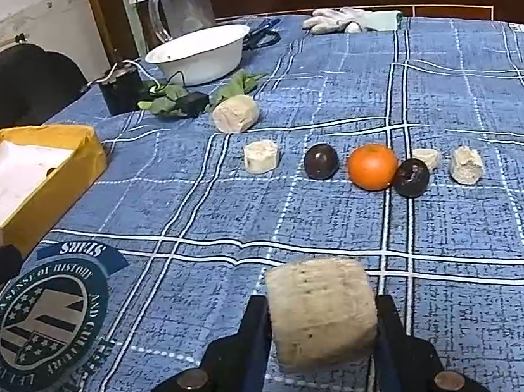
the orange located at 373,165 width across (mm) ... 34
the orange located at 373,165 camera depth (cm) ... 26.3
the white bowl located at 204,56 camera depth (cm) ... 44.8
